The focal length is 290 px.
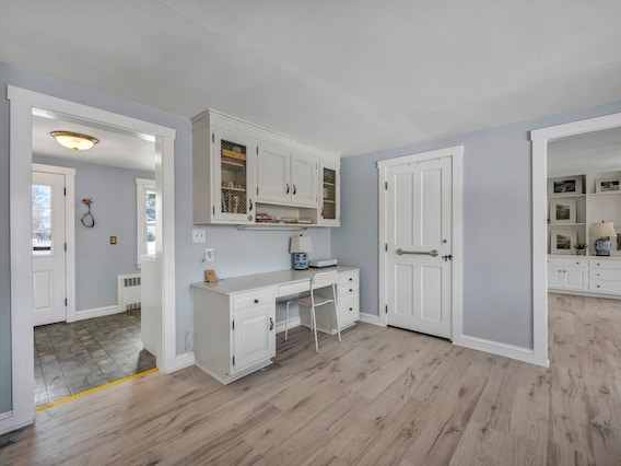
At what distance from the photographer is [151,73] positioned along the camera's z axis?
1995mm

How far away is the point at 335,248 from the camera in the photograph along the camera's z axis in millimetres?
4376

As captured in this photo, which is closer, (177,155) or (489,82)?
(489,82)

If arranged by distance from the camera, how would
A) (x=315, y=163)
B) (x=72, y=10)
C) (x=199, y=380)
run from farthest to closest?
1. (x=315, y=163)
2. (x=199, y=380)
3. (x=72, y=10)

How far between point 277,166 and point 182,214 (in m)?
1.10

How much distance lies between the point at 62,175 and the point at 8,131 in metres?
2.75

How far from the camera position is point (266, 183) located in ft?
10.1

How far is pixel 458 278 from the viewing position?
317 centimetres

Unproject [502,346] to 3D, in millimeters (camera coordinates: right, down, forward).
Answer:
(1952, 1150, 2925)

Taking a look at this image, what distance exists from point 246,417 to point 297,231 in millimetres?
2356

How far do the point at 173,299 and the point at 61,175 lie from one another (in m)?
3.06

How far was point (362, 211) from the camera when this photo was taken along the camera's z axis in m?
4.03

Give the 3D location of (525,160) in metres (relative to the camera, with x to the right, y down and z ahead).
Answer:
(2.09, -0.71, 2.79)

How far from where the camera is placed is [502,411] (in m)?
2.04

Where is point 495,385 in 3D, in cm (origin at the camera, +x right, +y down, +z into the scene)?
(153, 126, 237)

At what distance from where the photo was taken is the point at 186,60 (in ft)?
6.05

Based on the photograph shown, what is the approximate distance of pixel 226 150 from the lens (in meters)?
2.76

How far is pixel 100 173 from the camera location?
14.7ft

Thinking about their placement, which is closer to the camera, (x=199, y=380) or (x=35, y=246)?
(x=199, y=380)

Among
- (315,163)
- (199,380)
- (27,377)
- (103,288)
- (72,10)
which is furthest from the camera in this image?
(103,288)

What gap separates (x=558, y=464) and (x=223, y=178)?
305 cm

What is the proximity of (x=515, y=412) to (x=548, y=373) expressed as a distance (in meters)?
0.86
